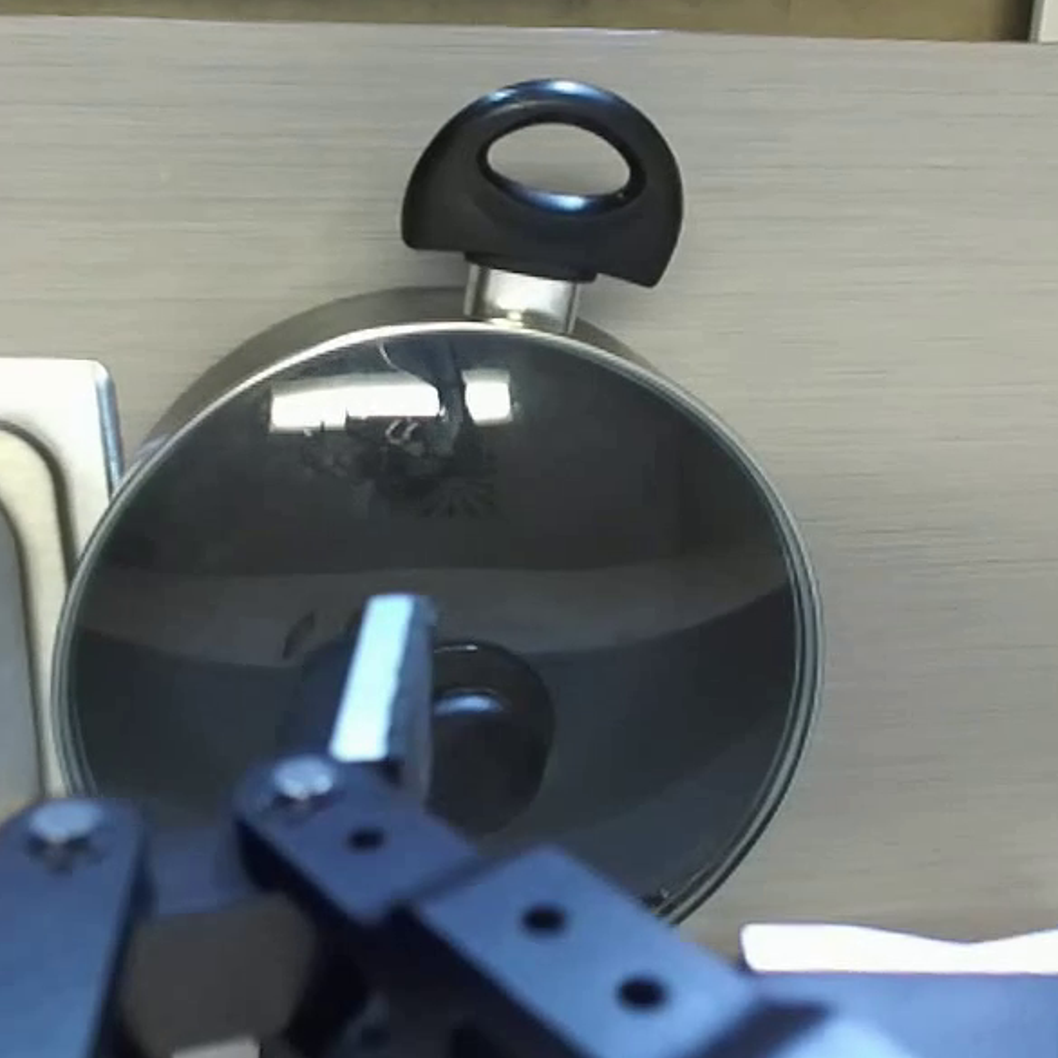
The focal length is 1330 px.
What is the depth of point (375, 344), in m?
0.40
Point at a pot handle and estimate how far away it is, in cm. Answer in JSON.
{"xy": [460, 214], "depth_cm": 39.3}
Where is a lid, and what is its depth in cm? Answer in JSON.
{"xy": [465, 548], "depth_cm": 44.1}
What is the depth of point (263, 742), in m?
0.46
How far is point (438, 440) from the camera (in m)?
0.42
